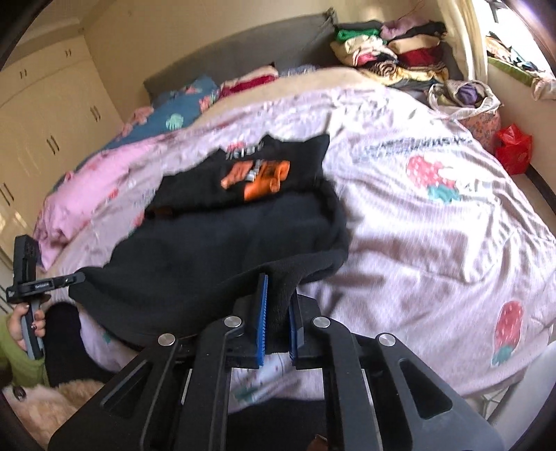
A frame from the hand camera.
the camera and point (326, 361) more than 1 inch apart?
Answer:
yes
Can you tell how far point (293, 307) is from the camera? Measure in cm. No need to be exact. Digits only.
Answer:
9
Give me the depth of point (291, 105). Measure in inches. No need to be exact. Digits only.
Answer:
26
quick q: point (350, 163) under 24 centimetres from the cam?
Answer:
no
